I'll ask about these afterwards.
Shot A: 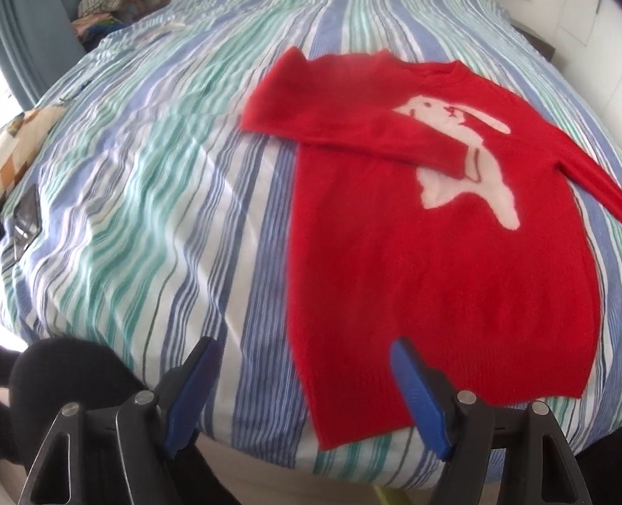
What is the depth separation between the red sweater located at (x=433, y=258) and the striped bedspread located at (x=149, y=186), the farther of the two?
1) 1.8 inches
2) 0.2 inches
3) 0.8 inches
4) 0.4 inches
1
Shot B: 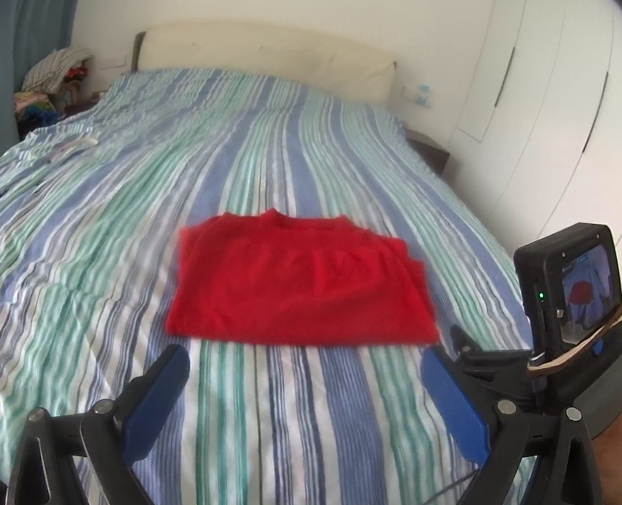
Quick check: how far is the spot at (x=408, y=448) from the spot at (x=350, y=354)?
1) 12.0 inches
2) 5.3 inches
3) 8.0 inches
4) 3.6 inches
2
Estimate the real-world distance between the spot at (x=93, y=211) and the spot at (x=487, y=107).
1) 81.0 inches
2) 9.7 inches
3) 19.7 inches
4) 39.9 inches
1
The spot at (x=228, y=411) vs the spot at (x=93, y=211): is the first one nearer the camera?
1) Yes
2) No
1
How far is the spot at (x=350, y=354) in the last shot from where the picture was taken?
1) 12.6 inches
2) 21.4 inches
1
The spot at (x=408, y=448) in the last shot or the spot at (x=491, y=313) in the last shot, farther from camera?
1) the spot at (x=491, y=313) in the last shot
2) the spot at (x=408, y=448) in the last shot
1
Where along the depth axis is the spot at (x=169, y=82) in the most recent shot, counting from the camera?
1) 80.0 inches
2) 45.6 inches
2
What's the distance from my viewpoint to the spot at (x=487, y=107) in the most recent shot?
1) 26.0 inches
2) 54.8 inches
2
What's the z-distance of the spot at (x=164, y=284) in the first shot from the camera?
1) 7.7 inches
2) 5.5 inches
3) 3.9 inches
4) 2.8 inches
1
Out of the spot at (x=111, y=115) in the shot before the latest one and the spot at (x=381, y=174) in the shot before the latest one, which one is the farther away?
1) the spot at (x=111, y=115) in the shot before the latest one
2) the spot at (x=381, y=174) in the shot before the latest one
1
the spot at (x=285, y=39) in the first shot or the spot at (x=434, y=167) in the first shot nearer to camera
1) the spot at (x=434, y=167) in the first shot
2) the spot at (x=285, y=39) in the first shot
1
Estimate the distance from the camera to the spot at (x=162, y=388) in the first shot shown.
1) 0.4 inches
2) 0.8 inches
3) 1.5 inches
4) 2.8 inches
4
